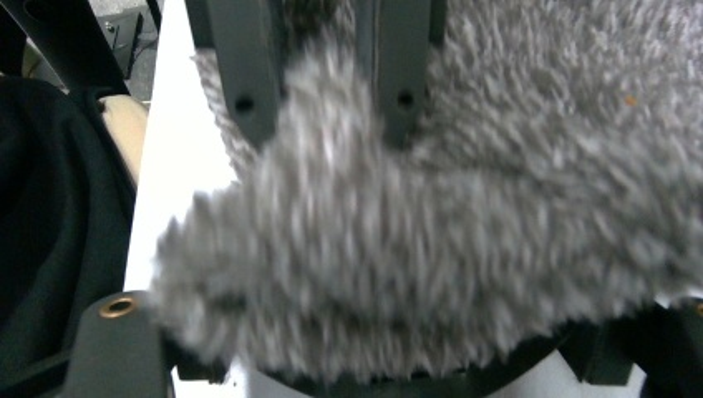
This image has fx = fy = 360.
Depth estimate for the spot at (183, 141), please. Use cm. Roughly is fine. 13cm.
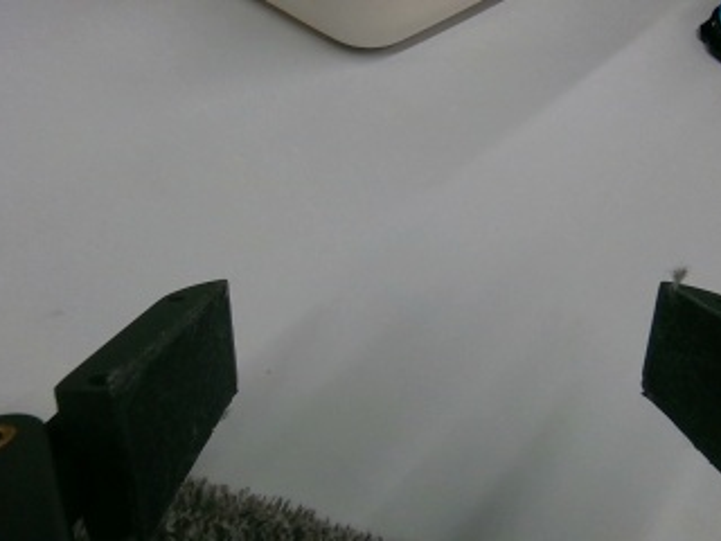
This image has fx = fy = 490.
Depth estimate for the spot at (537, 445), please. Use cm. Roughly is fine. 15cm.
